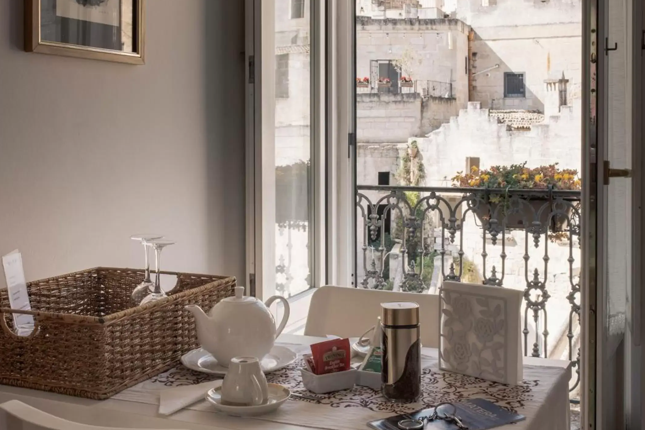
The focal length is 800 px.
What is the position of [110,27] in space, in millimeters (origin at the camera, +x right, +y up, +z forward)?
(-564, 500, 2155)

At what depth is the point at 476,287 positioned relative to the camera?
1.64 metres

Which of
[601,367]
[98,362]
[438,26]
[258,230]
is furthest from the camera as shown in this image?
[438,26]

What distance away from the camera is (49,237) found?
1.99m

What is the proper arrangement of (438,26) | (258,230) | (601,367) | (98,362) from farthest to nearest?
(438,26) > (258,230) > (601,367) > (98,362)

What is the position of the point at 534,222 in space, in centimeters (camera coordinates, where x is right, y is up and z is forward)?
(95, -3, 354)

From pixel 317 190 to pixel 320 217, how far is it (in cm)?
11

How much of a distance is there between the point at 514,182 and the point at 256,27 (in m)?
1.46

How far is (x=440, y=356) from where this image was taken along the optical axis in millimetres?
1696

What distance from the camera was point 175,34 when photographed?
96.0 inches

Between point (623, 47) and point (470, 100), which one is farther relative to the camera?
point (470, 100)

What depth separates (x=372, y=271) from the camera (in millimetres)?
3730

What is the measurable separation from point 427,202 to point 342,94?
0.70m

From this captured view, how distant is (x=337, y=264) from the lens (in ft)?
11.3

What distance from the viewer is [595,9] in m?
1.80

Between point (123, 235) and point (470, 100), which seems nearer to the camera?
point (123, 235)

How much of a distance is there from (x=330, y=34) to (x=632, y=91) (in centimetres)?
139

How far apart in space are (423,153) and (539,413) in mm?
2391

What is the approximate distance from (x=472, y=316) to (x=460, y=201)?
2139 mm

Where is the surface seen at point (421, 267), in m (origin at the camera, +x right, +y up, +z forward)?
(0.47, -0.25, 3.81)

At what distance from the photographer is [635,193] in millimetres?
2338

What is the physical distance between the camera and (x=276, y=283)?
115 inches

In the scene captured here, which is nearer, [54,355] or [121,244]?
[54,355]
